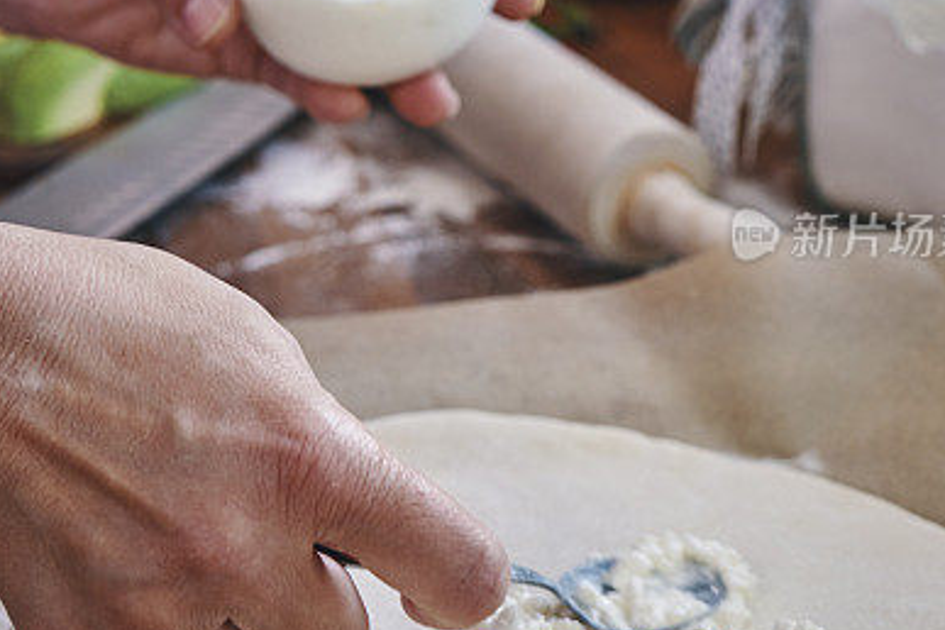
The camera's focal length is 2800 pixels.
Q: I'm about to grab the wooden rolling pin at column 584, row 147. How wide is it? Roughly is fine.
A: About 5 centimeters, judging by the image.
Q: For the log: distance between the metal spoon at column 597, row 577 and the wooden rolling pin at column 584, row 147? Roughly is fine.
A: 18 centimeters
